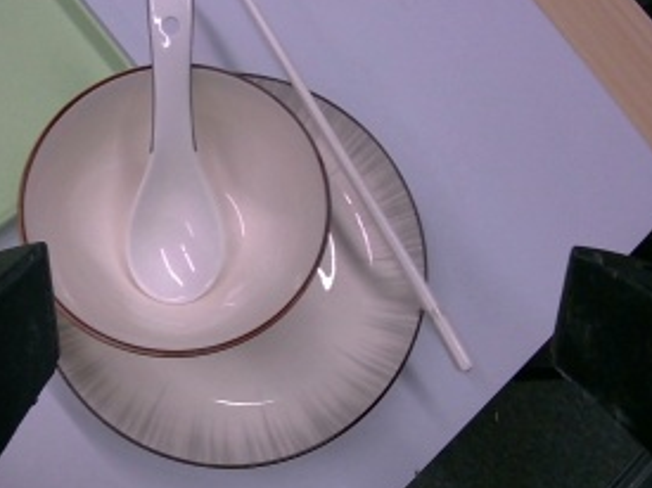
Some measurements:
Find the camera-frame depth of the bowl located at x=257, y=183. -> approximately 23.5 cm
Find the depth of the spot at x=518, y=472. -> approximately 103.6 cm
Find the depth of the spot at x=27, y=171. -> approximately 17.3 cm
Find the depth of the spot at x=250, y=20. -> approximately 28.6 cm
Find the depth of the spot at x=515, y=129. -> approximately 32.0 cm
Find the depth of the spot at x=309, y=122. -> approximately 26.0 cm
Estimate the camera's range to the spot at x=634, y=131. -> approximately 34.3 cm
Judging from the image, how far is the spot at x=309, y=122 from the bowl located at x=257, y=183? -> approximately 4.8 cm
